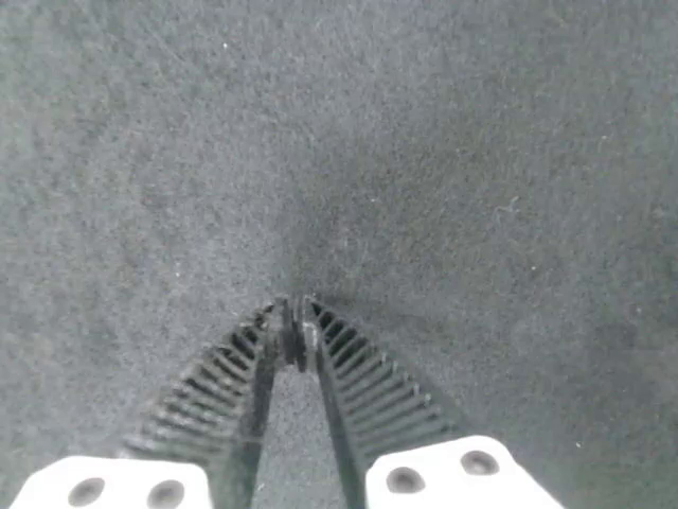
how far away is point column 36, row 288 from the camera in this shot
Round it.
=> 13 centimetres.
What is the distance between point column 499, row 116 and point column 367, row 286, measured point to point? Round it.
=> 5 centimetres.
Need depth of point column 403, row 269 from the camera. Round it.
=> 13 centimetres.
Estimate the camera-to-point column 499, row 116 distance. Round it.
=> 12 centimetres.
